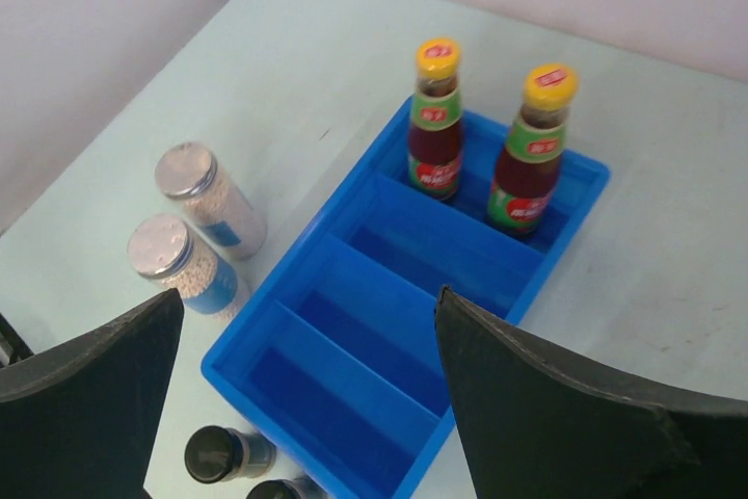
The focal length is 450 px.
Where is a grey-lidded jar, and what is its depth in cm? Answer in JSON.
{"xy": [192, 181], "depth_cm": 39.7}
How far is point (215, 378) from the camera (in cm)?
38.3
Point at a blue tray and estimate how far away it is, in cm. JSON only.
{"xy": [321, 363], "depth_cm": 44.6}
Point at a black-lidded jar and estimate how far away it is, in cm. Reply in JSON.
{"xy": [229, 454], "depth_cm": 33.5}
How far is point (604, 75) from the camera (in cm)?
50.9
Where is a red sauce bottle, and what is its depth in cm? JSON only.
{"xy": [529, 161], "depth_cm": 34.4}
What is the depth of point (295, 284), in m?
0.444
